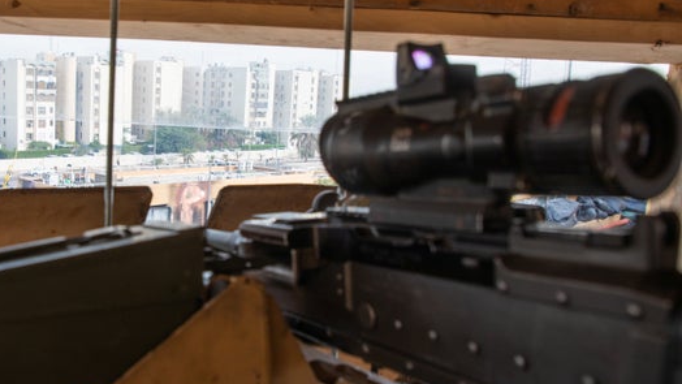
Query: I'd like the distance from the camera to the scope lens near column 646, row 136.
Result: ~42.7cm
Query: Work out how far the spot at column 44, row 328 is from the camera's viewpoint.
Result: ~45.9cm
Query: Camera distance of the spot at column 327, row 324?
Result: ~50.5cm
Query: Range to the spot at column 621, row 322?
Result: ~40.0cm
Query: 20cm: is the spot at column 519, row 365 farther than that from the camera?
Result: yes
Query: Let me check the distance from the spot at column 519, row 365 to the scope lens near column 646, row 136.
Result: ~11.6cm
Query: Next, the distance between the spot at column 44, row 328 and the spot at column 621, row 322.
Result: ~25.6cm
